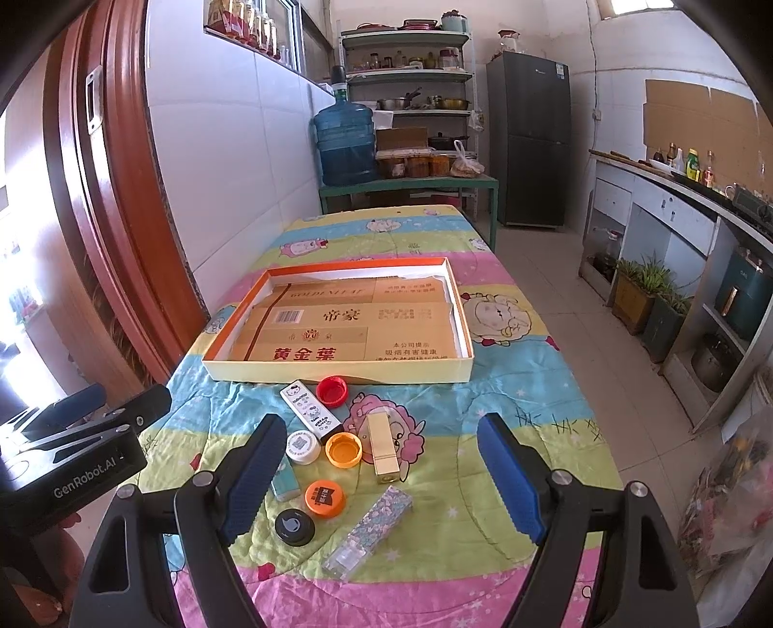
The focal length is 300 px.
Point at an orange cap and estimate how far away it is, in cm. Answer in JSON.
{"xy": [344, 449], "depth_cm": 24.1}
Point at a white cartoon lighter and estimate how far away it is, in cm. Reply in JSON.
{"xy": [311, 406], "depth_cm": 27.1}
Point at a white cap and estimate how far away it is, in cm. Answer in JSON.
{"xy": [303, 446], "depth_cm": 23.5}
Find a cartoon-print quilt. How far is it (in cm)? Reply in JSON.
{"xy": [507, 386], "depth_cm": 28.2}
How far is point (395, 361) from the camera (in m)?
0.277
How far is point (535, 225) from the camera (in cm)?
208.4
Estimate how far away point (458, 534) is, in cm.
17.6
